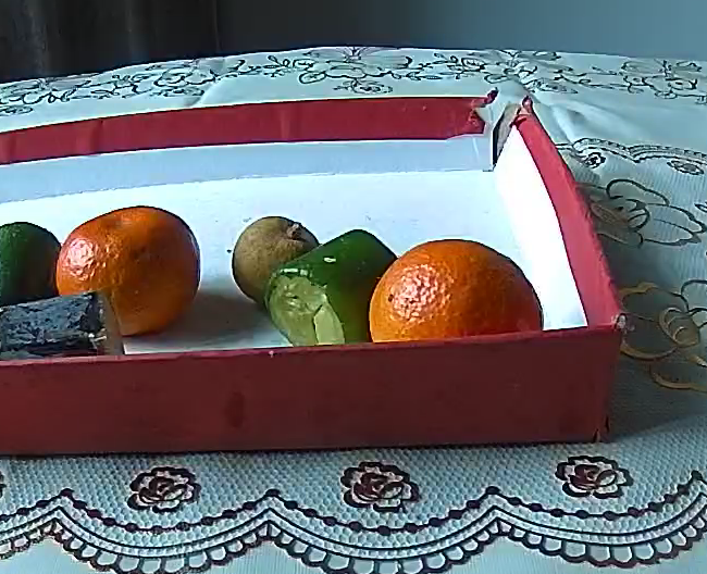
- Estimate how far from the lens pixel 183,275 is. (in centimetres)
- 24.2 cm
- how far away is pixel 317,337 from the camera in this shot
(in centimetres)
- 22.5 cm
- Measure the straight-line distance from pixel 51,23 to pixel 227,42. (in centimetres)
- 39.4 cm
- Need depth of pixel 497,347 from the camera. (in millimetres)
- 179 mm
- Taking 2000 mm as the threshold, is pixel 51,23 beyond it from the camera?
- nope
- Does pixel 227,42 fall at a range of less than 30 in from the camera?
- nope
